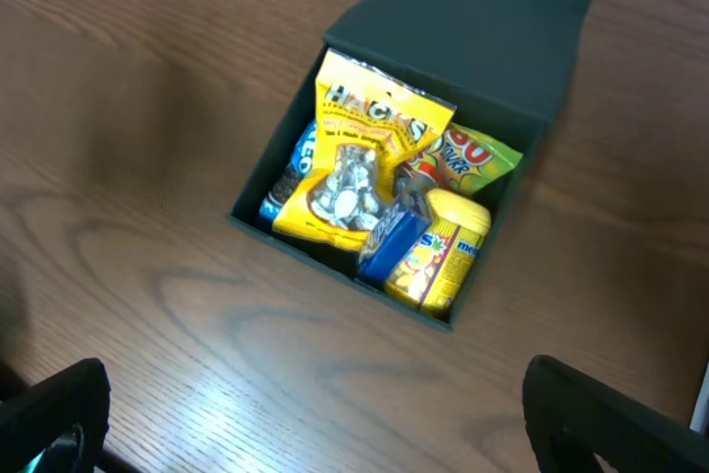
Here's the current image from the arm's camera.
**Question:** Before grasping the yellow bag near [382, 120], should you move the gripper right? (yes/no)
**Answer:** yes

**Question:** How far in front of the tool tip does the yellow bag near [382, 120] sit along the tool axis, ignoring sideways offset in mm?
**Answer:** 287

